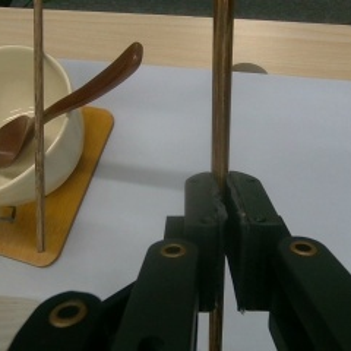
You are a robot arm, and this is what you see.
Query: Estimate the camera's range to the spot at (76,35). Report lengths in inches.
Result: Roughly 14.4 inches from the viewpoint.
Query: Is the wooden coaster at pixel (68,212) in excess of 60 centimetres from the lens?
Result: nope
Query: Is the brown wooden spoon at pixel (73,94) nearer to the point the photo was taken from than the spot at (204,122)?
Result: yep
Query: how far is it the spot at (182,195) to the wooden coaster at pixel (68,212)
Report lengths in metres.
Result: roughly 0.090 metres
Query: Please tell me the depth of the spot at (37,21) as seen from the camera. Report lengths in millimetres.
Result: Estimated at 228 millimetres.
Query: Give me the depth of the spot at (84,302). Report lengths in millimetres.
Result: Around 61 millimetres.
